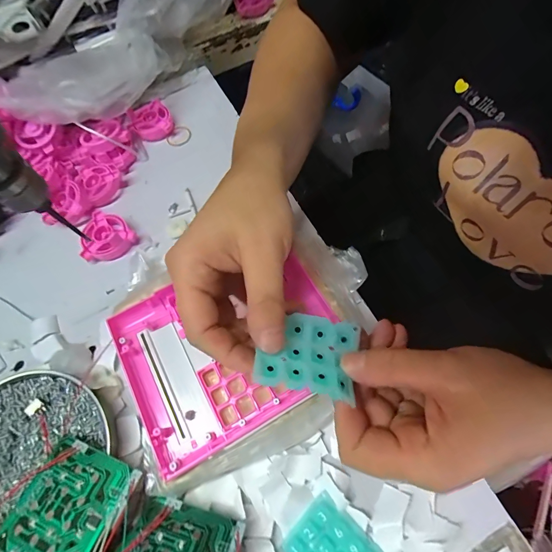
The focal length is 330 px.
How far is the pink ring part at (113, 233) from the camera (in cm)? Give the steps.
Edges: (80, 240), (139, 240)
True size: about 6.2 cm
Size in the image = 139 - 80 = 59 px
Depth = focal length * true size / size in the image = 330 * 6.2 / 59 = 34.7 cm
